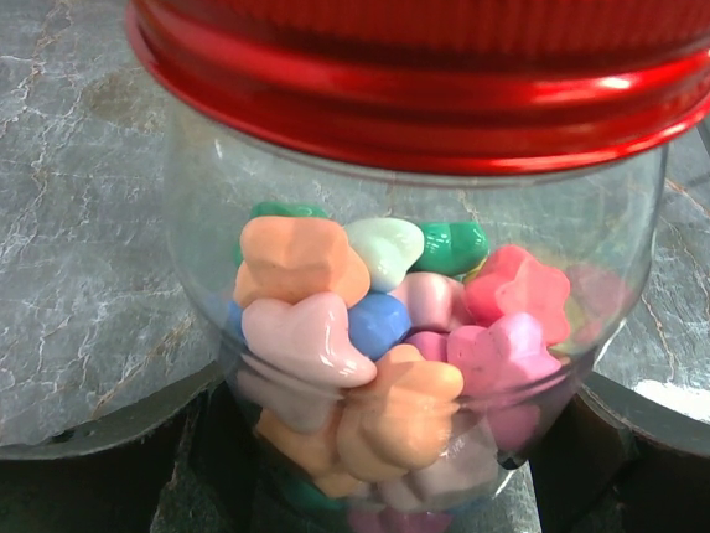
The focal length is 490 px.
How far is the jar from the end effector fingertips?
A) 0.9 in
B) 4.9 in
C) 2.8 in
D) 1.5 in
C
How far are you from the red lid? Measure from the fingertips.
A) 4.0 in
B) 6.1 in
A
